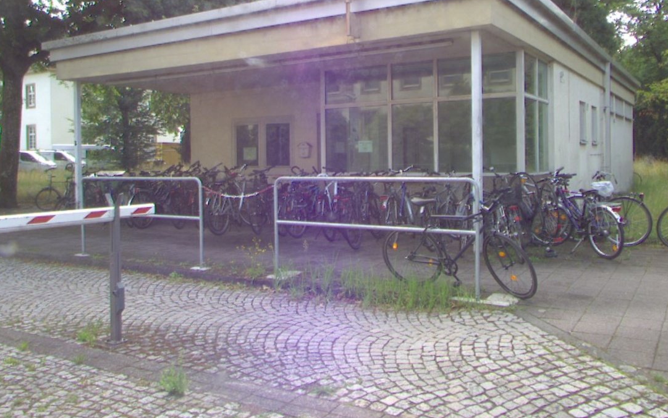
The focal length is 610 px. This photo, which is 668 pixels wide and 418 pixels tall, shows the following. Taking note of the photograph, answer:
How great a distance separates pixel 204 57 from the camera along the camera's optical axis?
10634mm

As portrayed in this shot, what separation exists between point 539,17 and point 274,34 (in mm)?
4379

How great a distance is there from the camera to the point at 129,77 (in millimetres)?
12440

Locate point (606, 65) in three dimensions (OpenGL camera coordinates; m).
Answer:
(7.15, 3.62, -15.98)

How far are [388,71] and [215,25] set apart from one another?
3209mm

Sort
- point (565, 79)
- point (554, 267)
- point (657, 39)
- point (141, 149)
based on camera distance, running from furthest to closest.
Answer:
point (141, 149), point (657, 39), point (565, 79), point (554, 267)

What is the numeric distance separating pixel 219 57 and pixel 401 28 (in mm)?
3520

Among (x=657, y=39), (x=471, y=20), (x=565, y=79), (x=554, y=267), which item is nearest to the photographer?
(x=554, y=267)

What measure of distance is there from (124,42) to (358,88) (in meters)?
4.69

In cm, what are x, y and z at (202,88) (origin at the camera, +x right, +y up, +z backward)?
(-329, 288, -1484)

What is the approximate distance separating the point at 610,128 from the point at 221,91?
10.3 metres

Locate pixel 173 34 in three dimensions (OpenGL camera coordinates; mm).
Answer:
(-2945, 3083, -10851)

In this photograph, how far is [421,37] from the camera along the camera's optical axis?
8.69 metres

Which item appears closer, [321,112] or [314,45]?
[314,45]

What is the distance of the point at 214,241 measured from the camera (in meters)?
10.2

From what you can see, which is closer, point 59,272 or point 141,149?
point 59,272

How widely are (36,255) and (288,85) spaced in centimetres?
715

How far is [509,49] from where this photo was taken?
9.91 m

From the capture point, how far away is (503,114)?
14.3 metres

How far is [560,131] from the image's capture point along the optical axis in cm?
1188

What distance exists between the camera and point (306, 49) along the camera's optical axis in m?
9.51

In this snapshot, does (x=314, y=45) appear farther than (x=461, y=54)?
No

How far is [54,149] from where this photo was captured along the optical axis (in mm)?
48111
